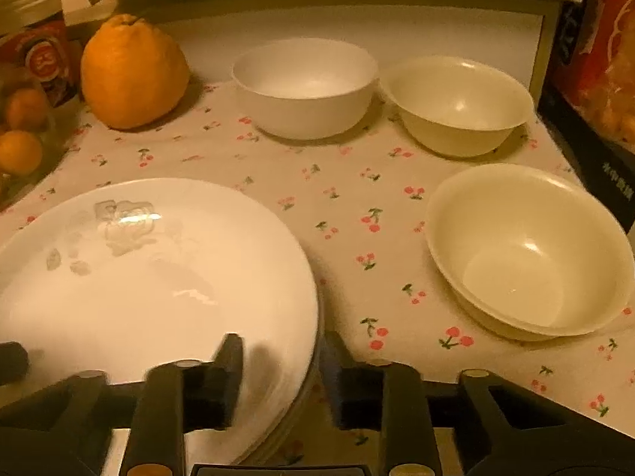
Query: Wider than 19 centimetres? I mean the white bowl at (328, 99).
Result: No
